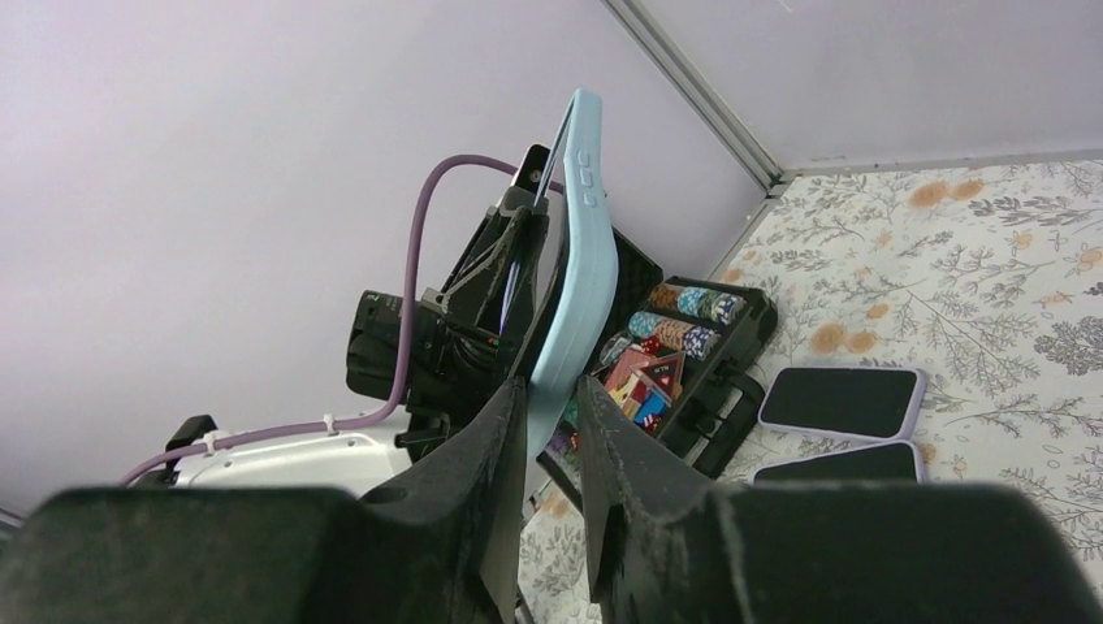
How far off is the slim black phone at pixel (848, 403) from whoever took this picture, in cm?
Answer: 51.9 centimetres or so.
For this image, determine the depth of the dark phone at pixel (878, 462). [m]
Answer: The dark phone at pixel (878, 462) sits about 0.461 metres away.
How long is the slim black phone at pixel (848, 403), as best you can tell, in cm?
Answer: Roughly 14.9 centimetres.
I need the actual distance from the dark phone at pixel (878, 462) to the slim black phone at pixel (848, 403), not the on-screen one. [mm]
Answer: About 70 millimetres, straight-line.
